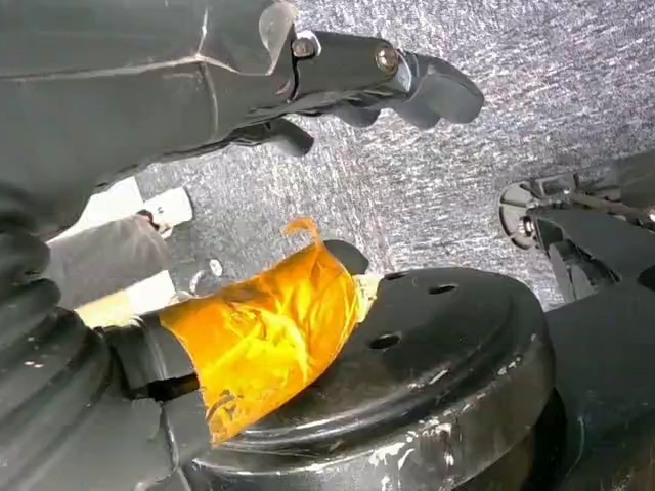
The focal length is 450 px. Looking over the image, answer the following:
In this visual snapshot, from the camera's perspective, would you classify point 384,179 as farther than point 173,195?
No

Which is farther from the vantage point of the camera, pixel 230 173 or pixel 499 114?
pixel 230 173

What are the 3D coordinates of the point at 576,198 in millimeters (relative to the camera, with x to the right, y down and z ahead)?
(247, -46, 423)

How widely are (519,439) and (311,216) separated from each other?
2.093ft

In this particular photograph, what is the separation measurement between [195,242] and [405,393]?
35.75 inches

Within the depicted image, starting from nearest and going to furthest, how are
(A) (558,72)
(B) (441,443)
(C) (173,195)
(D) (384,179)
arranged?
1. (B) (441,443)
2. (A) (558,72)
3. (D) (384,179)
4. (C) (173,195)

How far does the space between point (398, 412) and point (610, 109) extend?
0.456m

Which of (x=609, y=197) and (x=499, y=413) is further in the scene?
(x=609, y=197)

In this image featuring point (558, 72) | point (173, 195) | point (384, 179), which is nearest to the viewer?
point (558, 72)

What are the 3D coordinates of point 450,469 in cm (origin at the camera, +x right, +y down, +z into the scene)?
(2.3, 4.1, 7.9)

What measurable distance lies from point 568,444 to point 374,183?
0.534 metres

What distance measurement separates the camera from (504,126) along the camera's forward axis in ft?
1.585

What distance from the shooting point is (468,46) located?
18.70 inches

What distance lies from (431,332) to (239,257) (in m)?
0.793

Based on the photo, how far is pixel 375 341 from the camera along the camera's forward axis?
10.1cm

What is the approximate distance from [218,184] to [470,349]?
30.92 inches

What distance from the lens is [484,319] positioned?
0.099 meters

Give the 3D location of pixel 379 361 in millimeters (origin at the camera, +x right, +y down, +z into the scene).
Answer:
(11, 24, 93)

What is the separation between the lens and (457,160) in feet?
1.738

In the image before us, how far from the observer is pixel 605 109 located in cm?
41.7

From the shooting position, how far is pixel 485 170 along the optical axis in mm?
514

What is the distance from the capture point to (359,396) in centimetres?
8.6

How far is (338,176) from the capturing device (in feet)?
2.143
